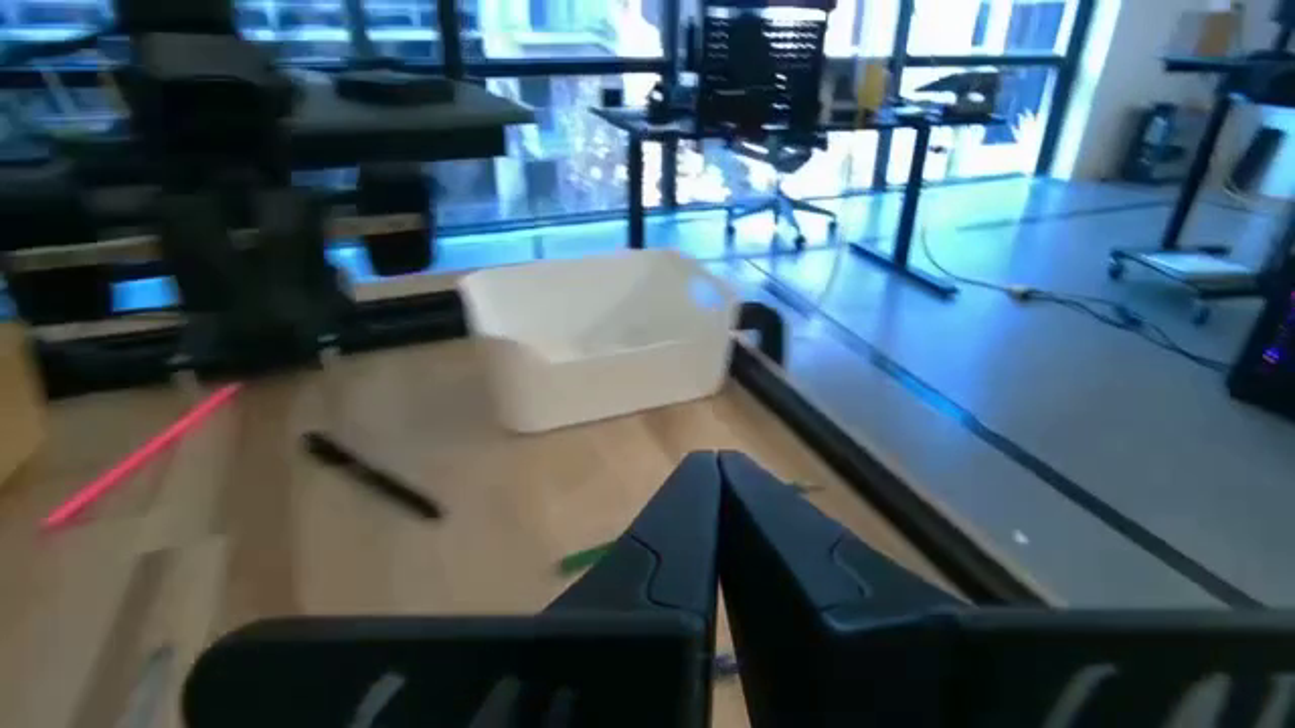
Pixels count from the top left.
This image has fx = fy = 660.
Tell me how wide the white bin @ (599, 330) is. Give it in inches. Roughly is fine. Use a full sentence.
For the white bin @ (599, 330), the width is 8 in.
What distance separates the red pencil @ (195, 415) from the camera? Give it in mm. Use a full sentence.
The z-distance from the camera to the red pencil @ (195, 415) is 479 mm.
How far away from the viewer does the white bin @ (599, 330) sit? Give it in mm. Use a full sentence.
In camera coordinates, the white bin @ (599, 330) has a depth of 620 mm.
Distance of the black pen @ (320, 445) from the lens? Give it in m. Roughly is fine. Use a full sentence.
The z-distance from the camera to the black pen @ (320, 445) is 0.45 m.
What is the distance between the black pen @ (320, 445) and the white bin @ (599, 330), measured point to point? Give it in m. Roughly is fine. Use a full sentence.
The distance of the black pen @ (320, 445) from the white bin @ (599, 330) is about 0.26 m.
